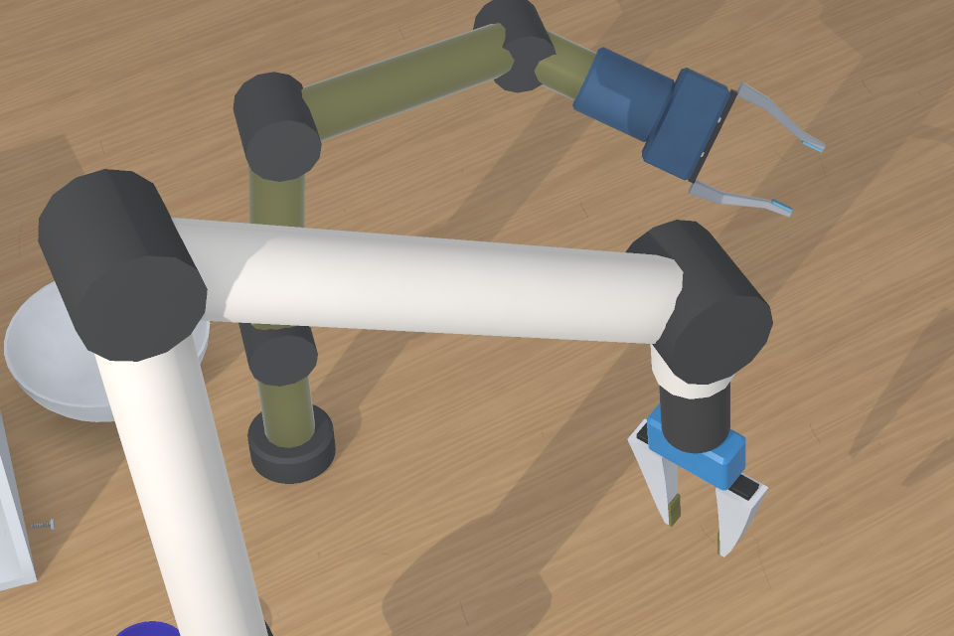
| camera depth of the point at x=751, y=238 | 2.02 m. |
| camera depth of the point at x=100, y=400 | 1.86 m. |
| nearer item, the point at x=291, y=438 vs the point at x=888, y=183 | The point at x=291, y=438. |
